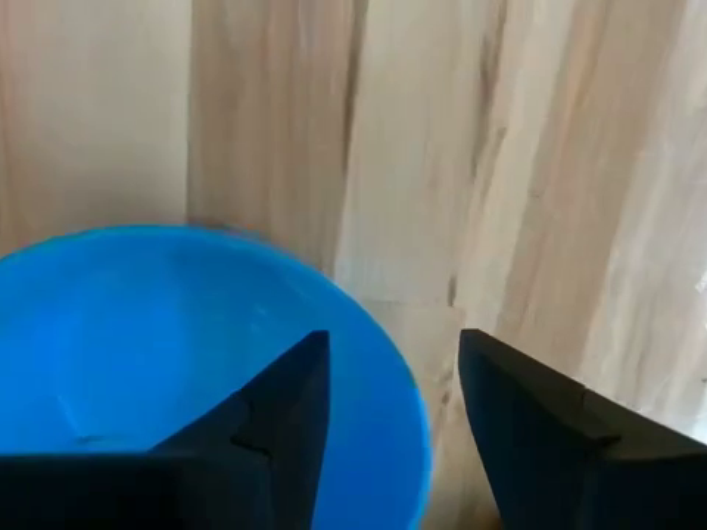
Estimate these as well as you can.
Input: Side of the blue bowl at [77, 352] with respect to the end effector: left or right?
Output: Left!
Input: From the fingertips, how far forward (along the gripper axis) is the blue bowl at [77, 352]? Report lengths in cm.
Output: Roughly 2 cm.
